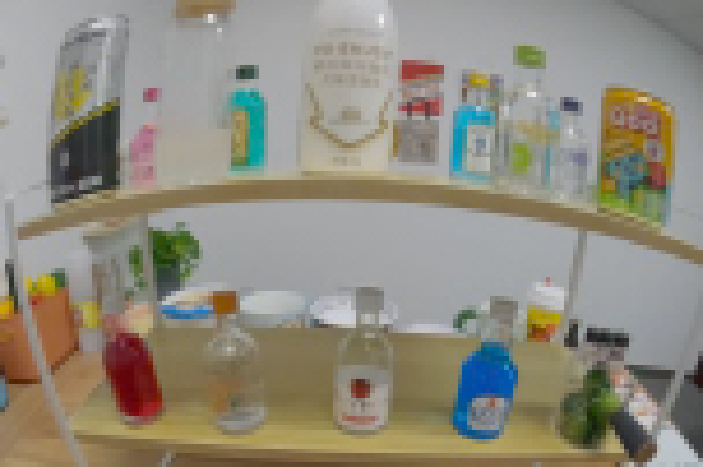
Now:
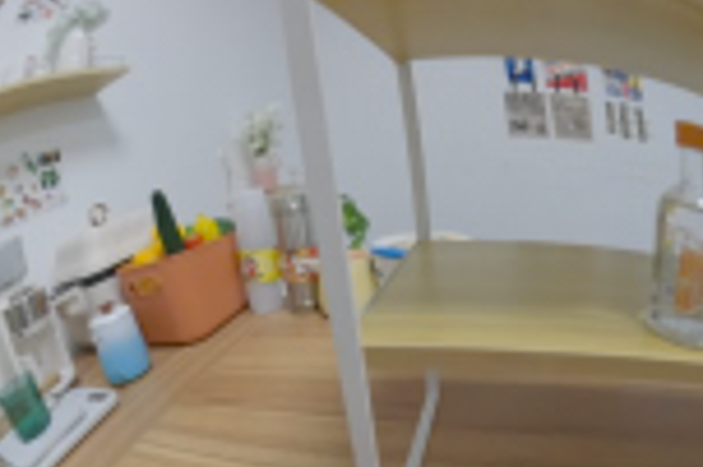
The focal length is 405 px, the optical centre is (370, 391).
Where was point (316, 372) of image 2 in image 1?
hidden
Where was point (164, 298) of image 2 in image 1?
[15, 345]
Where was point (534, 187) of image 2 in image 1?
[370, 210]
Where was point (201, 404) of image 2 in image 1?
[38, 437]
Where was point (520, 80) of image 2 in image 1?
hidden
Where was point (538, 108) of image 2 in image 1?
hidden
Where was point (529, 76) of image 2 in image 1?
hidden
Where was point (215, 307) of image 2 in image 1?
[52, 350]
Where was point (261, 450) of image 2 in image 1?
out of view
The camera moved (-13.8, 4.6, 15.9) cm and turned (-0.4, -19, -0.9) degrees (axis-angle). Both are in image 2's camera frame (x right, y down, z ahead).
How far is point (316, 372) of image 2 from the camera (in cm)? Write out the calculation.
Same point in image 1: hidden, so can't triangulate
Depth ≈ 48.3 cm
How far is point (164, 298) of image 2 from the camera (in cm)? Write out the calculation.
Same point in image 1: (15, 345)
Lens distortion: too large to triangulate
Depth ≈ 55.6 cm
